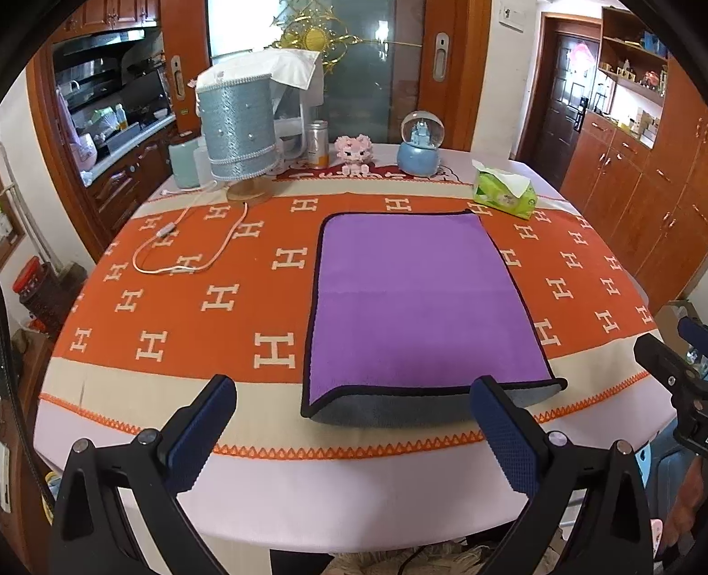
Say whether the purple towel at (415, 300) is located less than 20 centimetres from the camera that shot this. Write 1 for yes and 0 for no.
0
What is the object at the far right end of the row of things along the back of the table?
A green pack of tissues
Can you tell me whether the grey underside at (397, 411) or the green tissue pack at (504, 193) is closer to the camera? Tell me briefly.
Going with the grey underside.
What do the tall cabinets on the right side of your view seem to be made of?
They seem to be made of reddish-brown wood.
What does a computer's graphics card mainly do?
It processes and renders the images that are shown on a screen.
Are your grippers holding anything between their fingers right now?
No, there is nothing held between the gripper fingers.
